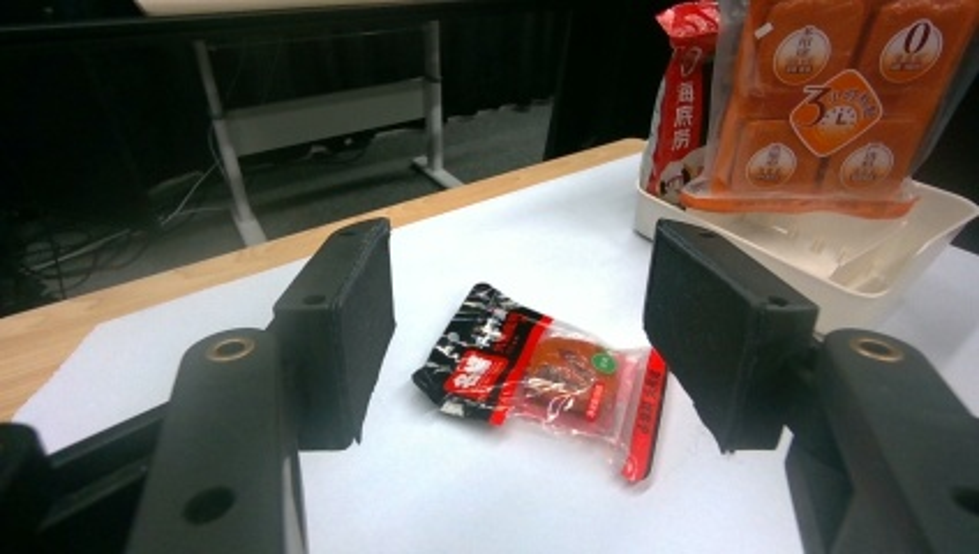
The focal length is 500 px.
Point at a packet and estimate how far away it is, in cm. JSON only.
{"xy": [516, 365], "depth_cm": 33.8}
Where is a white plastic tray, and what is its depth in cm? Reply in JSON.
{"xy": [862, 275], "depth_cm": 38.5}
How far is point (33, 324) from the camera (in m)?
0.394
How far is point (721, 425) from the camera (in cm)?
8.5
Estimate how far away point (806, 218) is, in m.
0.486
